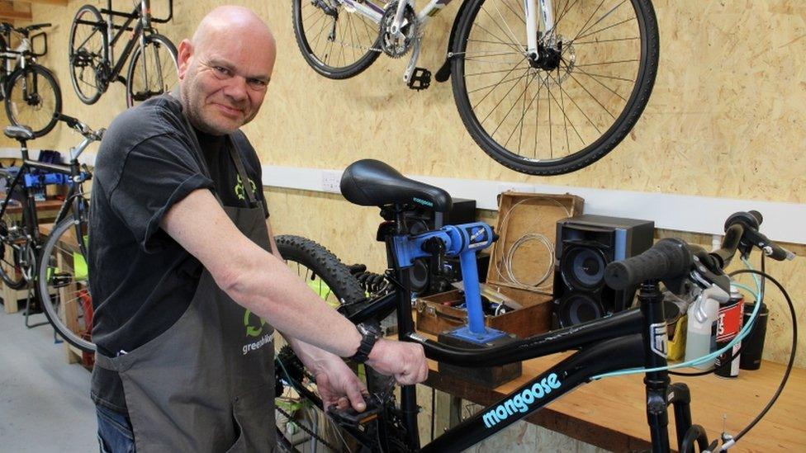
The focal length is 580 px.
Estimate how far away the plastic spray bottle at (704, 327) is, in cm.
140.5
